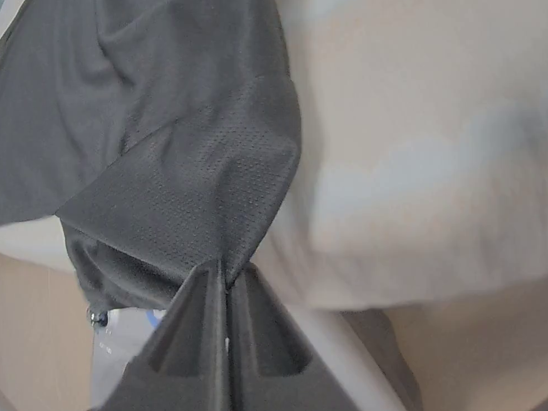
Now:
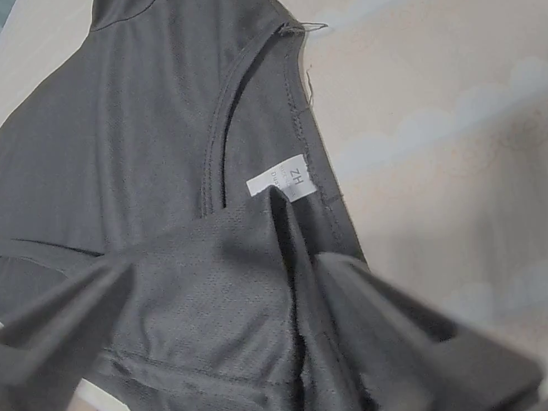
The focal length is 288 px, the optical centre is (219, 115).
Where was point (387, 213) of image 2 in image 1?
out of view
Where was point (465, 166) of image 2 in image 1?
out of view
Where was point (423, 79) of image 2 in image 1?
out of view
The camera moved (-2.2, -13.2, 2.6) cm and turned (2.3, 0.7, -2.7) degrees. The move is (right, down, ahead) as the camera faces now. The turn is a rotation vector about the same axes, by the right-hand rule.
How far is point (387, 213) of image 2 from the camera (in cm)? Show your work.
Match in image 1: out of view, so can't triangulate
Estimated depth ≈ 11.1 cm
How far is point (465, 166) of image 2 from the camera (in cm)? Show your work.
Match in image 1: out of view, so can't triangulate
Estimated depth ≈ 9.7 cm
